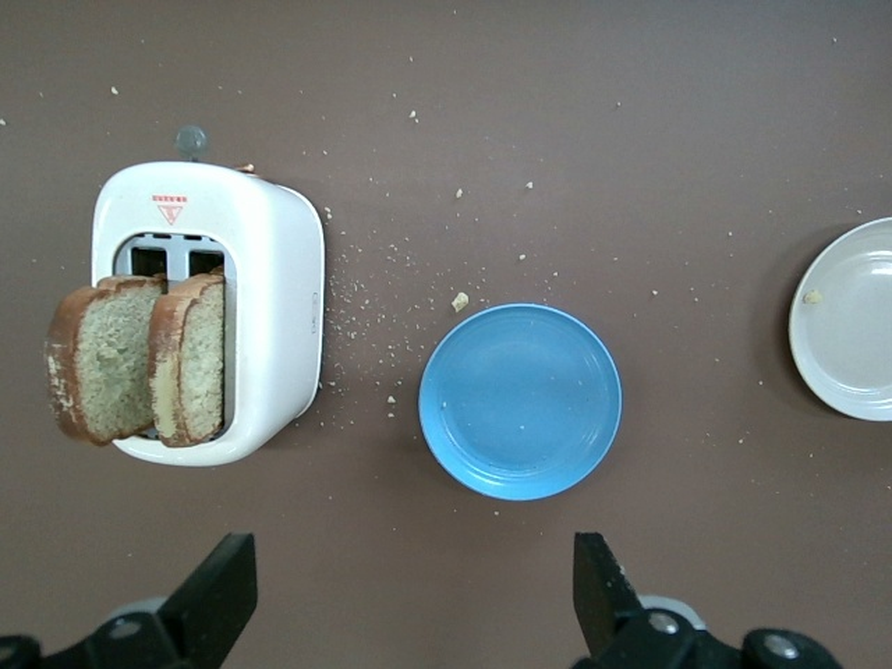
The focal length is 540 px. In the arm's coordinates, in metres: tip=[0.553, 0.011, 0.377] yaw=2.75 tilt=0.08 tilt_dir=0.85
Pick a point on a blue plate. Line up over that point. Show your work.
Blue plate: pixel (521, 393)
Spot straight below the gripper: (449, 343)
Gap right in the image ≈ 0.071 m
Gap up in the image ≈ -0.054 m
Image right, in the arm's axes = (cos(yaw), sin(yaw)) = (cos(2.75), sin(2.75)) = (-0.924, 0.382)
Image up, in the arm's axes = (-sin(yaw), cos(yaw)) = (-0.382, -0.924)
Move = gap right * image right + gap up * image up = 0.071 * (-0.924, 0.382) + (-0.054) * (-0.382, -0.924) = (-0.045, 0.077) m
New position = tip + move = (0.553, 0.011) + (-0.045, 0.077) = (0.508, 0.088) m
Length of the move = sqrt((-0.045)^2 + 0.077^2) = 0.089 m
Lined up before the move (within 0.02 m)? 0.089 >= 0.02, so no
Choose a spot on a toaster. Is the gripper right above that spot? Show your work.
Toaster: pixel (174, 219)
Spot straight below the gripper: (449, 343)
Gap right in the image ≈ -0.183 m
Gap up in the image ≈ 0.114 m
Image right, in the arm's axes = (cos(yaw), sin(yaw)) = (cos(2.75), sin(2.75)) = (-0.924, 0.382)
Image up, in the arm's axes = (-sin(yaw), cos(yaw)) = (-0.382, -0.924)
Move = gap right * image right + gap up * image up = -0.183 * (-0.924, 0.382) + 0.114 * (-0.382, -0.924) = (0.126, -0.175) m
New position = tip + move = (0.553, 0.011) + (0.126, -0.175) = (0.679, -0.164) m
Length of the move = sqrt(0.126^2 + (-0.175)^2) = 0.216 m
Lined up (within 0.02 m)? 0.216 >= 0.02, so no
